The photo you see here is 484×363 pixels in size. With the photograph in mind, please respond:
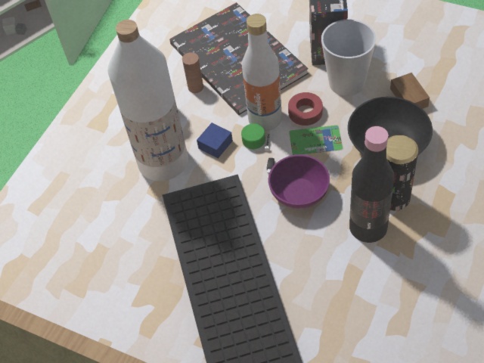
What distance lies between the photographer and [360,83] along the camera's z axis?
1.37 metres

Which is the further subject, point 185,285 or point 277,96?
point 277,96

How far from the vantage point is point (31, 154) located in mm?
1379

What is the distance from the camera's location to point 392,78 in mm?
1412

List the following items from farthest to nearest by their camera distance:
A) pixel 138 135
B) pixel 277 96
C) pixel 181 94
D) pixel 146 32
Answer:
pixel 146 32
pixel 181 94
pixel 277 96
pixel 138 135

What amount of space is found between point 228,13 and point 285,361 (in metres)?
0.72

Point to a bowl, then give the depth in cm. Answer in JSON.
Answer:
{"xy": [391, 119], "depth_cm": 134.6}

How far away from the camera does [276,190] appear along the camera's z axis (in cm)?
127.5

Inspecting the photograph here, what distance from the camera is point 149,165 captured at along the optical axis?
129.1 centimetres

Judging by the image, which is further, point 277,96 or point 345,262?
point 277,96

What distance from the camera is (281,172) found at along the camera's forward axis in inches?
50.73

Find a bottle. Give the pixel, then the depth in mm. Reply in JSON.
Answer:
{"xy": [147, 104], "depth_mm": 1165}

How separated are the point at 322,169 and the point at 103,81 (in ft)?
1.53

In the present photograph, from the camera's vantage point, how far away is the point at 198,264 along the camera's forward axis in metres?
1.21

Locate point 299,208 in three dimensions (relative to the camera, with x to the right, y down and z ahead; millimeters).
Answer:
(90, 42, 1239)

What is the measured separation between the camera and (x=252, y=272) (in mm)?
1191

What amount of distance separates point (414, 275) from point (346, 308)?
0.380ft

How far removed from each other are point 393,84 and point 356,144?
151mm

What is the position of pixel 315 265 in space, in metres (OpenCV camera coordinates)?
(0.113, 0.128, 1.206)
